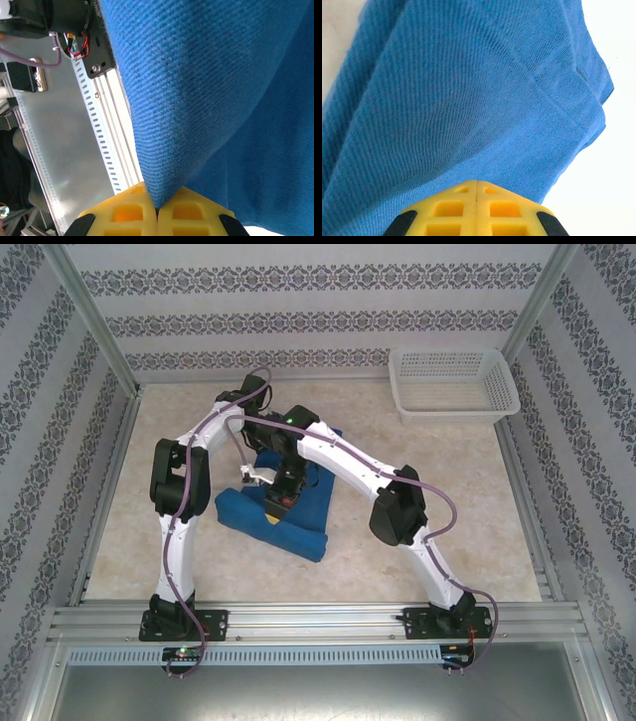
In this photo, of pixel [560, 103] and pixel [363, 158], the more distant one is pixel [560, 103].
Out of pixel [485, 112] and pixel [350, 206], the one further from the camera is pixel [485, 112].
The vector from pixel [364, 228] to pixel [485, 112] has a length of 3.6 inches.
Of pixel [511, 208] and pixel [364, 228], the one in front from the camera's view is pixel [511, 208].
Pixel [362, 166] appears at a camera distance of 3.5 inches.
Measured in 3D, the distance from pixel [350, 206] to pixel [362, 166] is 0.8 inches.
